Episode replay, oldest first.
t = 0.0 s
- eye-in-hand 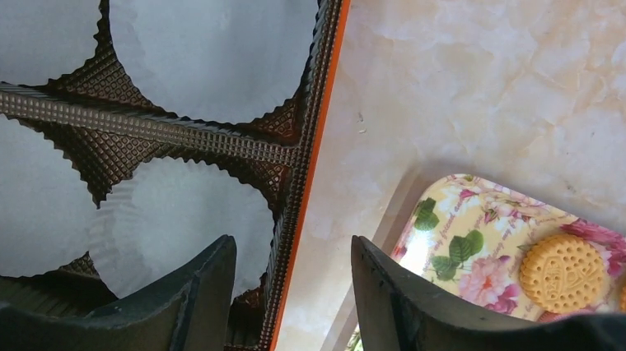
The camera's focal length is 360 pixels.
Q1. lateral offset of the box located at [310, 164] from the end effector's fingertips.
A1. right: 0.8 centimetres

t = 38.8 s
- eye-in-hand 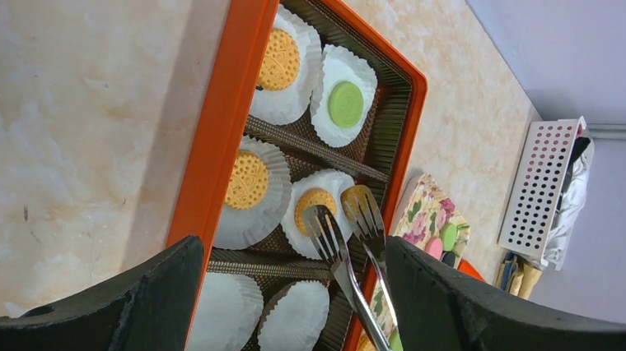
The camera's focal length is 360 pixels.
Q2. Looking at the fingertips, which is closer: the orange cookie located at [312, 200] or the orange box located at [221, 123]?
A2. the orange box

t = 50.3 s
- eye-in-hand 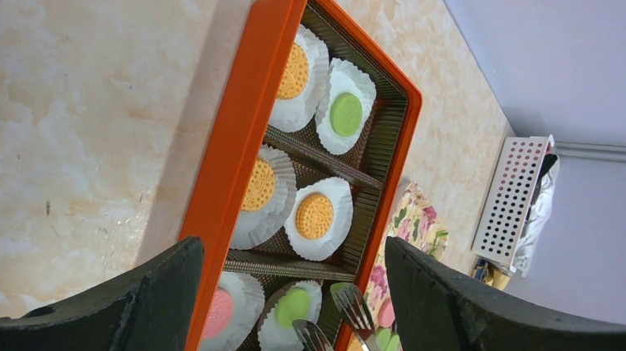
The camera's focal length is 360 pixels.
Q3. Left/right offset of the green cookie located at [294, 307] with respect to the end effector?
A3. right: 0.2 centimetres

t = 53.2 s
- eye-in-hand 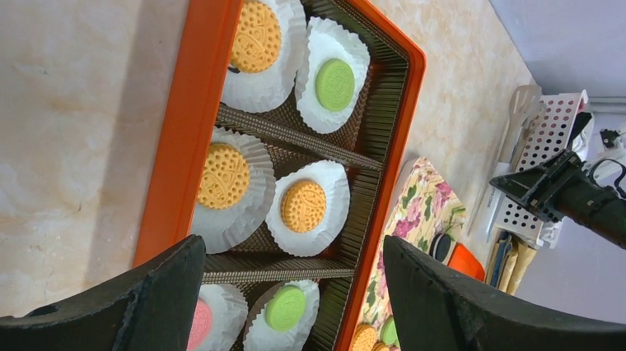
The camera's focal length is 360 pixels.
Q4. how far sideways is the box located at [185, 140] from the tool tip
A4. left: 6.2 centimetres

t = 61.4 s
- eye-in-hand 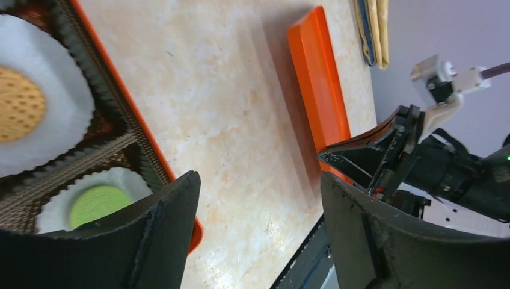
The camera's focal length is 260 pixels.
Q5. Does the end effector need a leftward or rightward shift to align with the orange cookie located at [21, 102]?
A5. left

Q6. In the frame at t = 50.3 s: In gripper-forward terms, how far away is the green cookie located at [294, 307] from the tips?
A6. ~7.3 centimetres

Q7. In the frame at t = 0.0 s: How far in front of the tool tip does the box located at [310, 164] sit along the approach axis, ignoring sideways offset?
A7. ~3.3 centimetres

